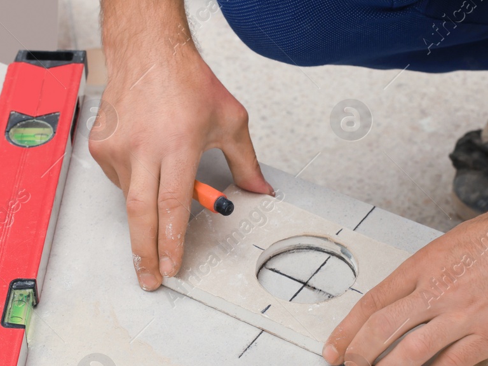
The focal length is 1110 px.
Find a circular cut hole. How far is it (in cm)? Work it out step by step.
Position in the image: (307, 269)
Edge pixels: (256, 269), (358, 269)
Apparent size = 358 - 256 = 102 px
Actual size ≈ 7.1 cm
Depth = focal length · actual size / apparent size = 1110 · 7.1 / 102 = 77.3 cm
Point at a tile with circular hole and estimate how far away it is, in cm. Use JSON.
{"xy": [314, 290], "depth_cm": 76.4}
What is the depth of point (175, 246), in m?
0.75
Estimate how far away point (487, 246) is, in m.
0.68
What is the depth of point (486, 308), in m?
0.67
